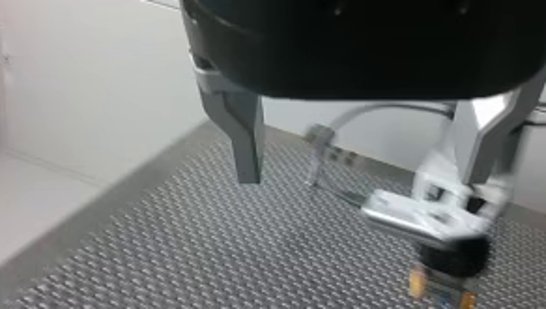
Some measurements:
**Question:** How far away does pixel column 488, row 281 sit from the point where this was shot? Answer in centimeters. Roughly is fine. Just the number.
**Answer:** 78

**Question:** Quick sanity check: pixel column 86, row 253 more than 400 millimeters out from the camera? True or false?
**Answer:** true

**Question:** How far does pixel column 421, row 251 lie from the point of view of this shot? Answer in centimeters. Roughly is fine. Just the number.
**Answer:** 57

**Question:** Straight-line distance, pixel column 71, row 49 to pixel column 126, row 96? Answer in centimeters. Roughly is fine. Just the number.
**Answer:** 22

